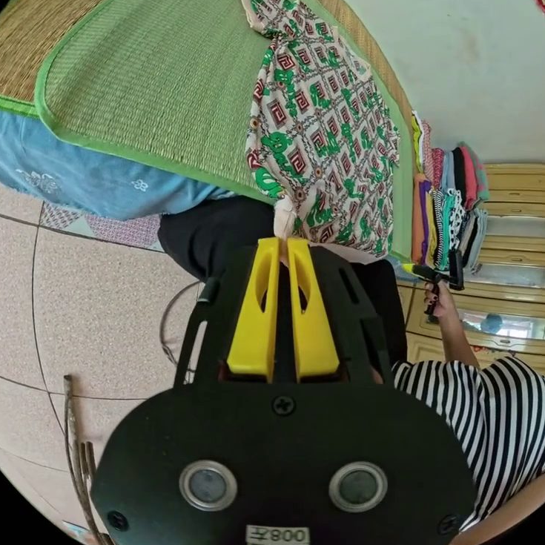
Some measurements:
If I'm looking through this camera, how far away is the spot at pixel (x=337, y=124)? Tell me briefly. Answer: Maybe 37.5 cm.
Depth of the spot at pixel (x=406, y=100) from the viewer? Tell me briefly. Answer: 76.6 cm from the camera.
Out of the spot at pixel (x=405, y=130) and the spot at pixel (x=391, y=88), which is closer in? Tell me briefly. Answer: The spot at pixel (x=391, y=88), by the look of it.
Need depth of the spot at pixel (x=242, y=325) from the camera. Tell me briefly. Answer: Its depth is about 7.7 cm.
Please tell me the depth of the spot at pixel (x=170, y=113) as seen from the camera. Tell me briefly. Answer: 17.3 cm.
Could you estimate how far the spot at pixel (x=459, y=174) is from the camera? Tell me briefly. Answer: 92.7 cm, roughly.
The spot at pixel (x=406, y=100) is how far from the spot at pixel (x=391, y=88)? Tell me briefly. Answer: roughly 30.4 cm
